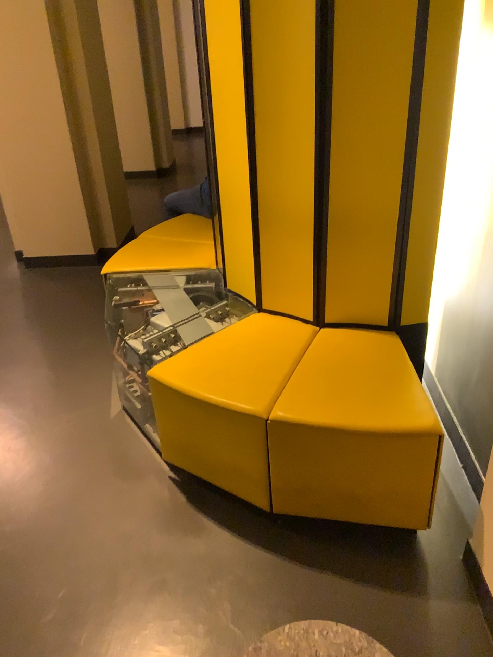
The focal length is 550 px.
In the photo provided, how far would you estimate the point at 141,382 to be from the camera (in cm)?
225

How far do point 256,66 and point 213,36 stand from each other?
0.26 metres

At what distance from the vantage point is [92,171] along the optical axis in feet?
12.9

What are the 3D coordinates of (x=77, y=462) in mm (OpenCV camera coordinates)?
(-697, 583, 2258)

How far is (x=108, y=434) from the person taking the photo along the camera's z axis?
2.41 meters

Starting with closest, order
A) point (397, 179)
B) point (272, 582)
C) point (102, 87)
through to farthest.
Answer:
point (272, 582) → point (397, 179) → point (102, 87)

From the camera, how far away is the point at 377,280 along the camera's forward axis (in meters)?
2.04

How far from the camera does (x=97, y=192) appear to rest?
4.03m

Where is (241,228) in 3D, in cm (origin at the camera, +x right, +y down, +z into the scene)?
(-2, -38, 224)

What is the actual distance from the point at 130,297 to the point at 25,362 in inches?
31.6

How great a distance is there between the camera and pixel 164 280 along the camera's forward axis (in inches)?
106

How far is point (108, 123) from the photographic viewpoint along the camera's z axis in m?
3.88

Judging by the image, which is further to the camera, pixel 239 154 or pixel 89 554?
pixel 239 154

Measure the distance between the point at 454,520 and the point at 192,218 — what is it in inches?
91.9

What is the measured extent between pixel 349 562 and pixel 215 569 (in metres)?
0.43

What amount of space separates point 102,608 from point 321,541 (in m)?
0.73

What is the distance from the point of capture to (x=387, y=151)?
5.92 feet

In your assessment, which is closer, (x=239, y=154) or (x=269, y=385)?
(x=269, y=385)

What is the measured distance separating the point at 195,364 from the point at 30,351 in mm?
1536

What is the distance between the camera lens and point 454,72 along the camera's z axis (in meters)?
1.93

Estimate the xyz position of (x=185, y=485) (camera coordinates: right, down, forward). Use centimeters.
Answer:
(-23, 63, 210)

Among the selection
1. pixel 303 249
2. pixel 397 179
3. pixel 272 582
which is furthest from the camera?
pixel 303 249

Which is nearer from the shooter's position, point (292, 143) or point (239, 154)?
point (292, 143)
